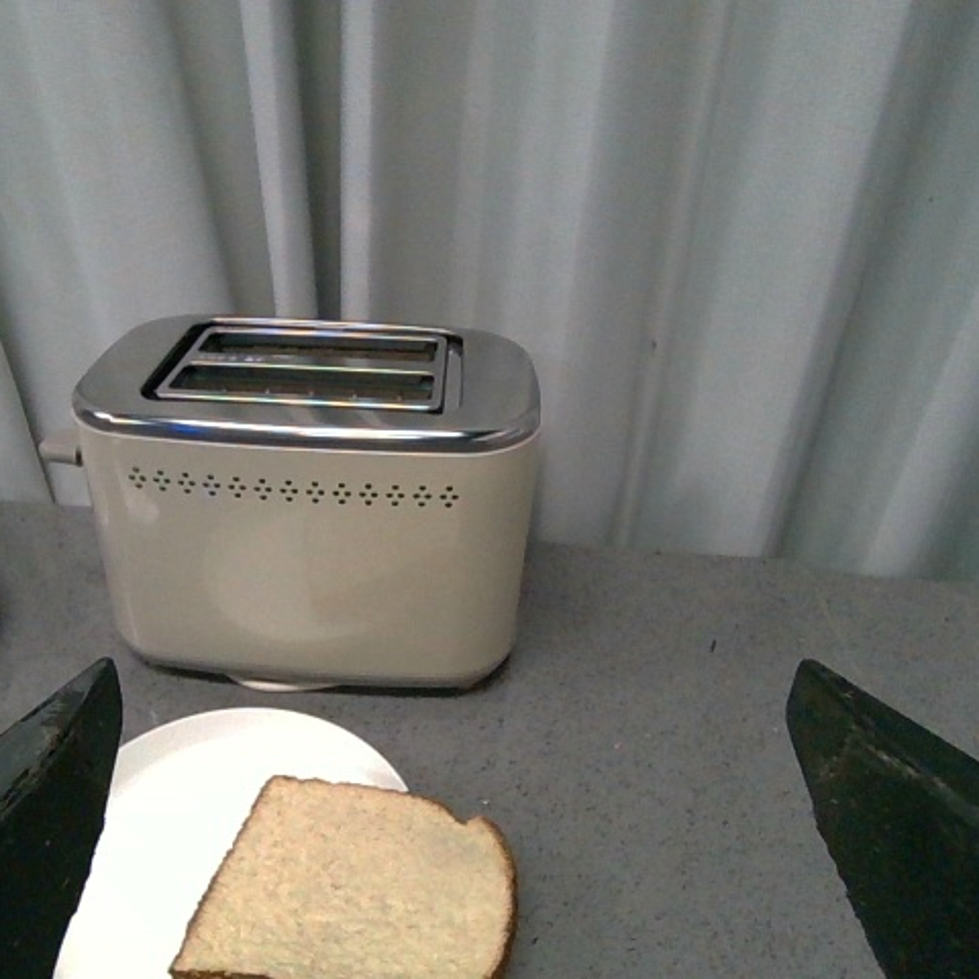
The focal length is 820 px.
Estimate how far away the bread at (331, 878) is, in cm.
37.0
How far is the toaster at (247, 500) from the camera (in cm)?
44.1
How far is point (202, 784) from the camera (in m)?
0.433
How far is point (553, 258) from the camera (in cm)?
54.3
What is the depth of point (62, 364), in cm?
64.6
